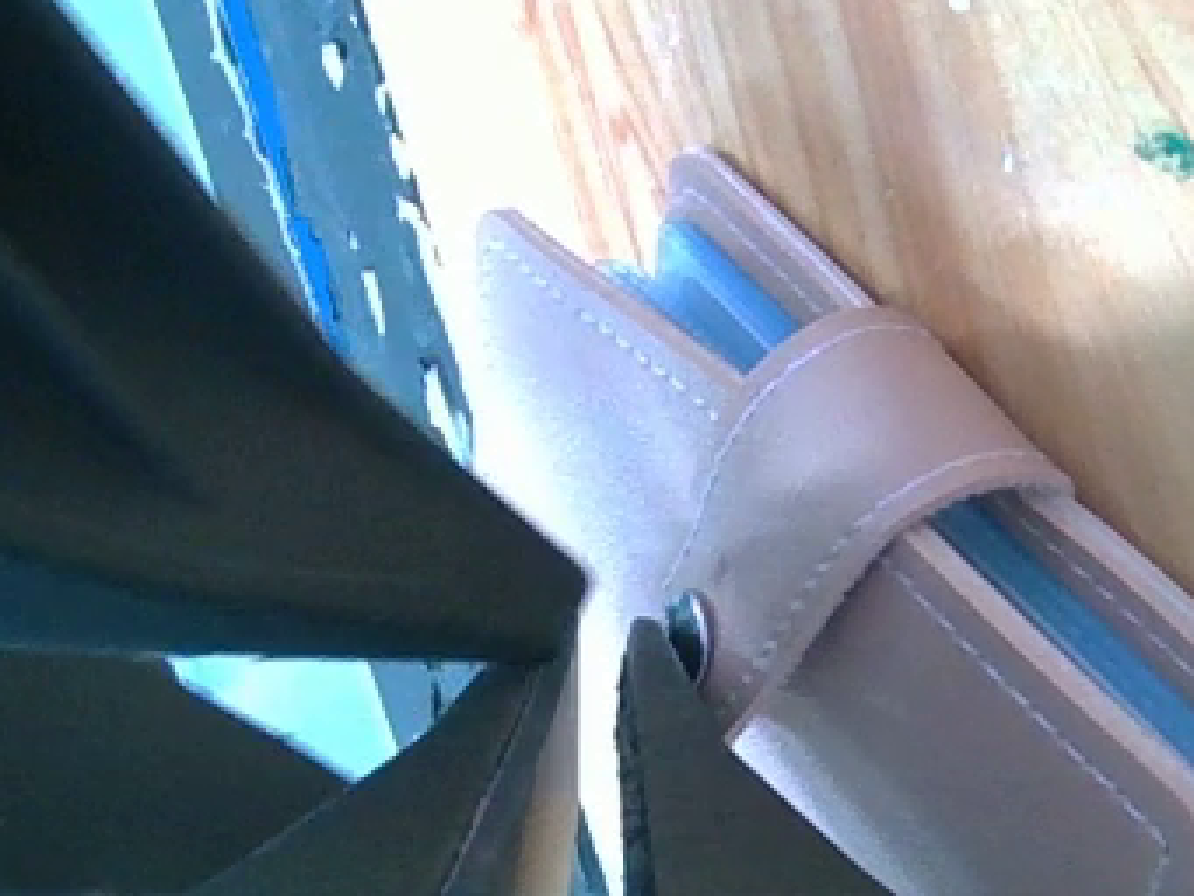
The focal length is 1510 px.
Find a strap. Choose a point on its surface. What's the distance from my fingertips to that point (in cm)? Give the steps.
Where the fingertips would meet: pixel (590, 652), depth ≈ 14.9 cm
Strap: pixel (866, 435), depth ≈ 12.8 cm
Forward = object depth − fingertip depth = 12.8 − 14.9 = -2.1 cm
Right of the fingertips ≈ 2.4 cm
Down from the fingertips ≈ -2.1 cm
Distance = √(forward² + right² + down²) = √((-2.1)² + 2.4² + (-2.1)²) = 3.8 cm
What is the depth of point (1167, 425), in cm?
11.8
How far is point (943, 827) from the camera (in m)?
0.133
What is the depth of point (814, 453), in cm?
13.0
